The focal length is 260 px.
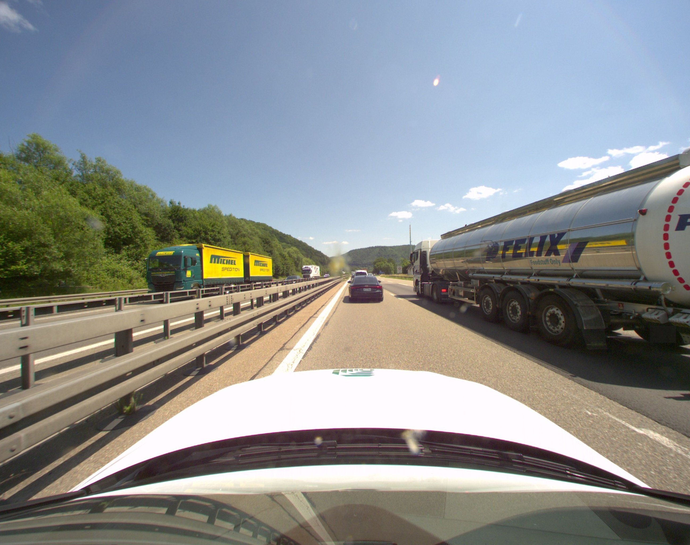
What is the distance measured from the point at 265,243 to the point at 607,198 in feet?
250

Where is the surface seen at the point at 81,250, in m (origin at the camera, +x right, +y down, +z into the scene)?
(-21.26, -1.60, 20.45)

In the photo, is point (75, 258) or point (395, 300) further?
point (75, 258)

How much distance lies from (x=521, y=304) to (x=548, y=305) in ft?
2.97

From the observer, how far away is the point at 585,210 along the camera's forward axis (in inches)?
194

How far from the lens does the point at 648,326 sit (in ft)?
16.0

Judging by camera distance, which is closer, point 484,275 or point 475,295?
point 484,275

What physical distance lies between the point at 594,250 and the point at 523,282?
9.58 feet

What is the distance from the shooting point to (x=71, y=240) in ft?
66.2

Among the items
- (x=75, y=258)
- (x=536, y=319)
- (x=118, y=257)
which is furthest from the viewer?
(x=118, y=257)

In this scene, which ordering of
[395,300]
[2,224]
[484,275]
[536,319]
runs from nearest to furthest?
[536,319], [484,275], [395,300], [2,224]

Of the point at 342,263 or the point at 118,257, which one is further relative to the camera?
the point at 342,263

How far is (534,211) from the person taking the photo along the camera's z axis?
22.0 feet

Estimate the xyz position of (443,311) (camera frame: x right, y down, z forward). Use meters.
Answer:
(3.60, 1.55, 9.93)

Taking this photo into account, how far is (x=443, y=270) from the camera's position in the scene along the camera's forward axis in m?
12.8

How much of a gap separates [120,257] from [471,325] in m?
36.6

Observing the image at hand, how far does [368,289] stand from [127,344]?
1082 centimetres

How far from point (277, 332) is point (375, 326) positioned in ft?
8.87

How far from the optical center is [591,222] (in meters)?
4.67

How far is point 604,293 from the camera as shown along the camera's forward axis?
16.4 feet

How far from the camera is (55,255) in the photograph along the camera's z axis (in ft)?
61.5

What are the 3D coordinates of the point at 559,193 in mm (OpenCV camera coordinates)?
(4924, -1803, 6066)

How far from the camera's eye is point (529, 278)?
20.4ft
